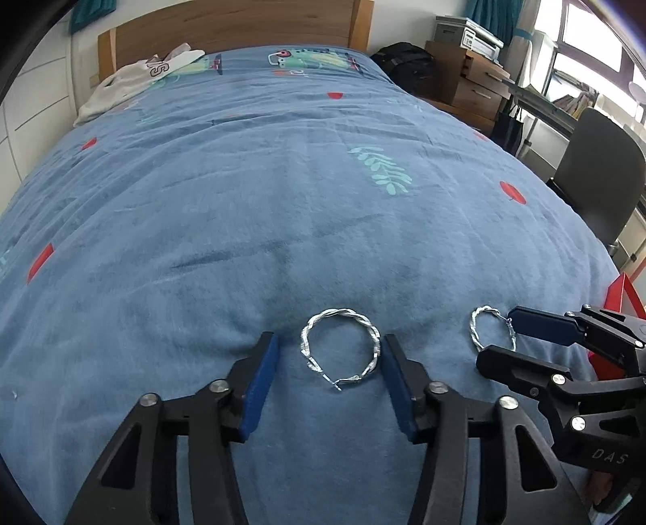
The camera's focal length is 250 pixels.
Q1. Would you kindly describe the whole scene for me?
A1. The photo shows a bedroom with a large bed covered in blue fabric decorated with red and green leaf-like shapes. Two twisted silvery rings are near the black gripper jaws in the foreground, and another black gripper is at the right edge. Behind the bed are a wooden headboard, drawers, a desk with a chair, and a bright window.

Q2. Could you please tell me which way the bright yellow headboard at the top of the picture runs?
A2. The headboard is actually brown wood rather than bright yellow, and it runs from side to side across the top of the picture.

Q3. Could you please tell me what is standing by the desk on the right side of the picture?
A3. It is a grey chair with a rounded back.

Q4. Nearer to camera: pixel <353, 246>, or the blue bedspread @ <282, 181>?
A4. Pixel <353, 246>.

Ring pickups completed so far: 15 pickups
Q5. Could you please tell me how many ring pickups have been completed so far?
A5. 15 pickups

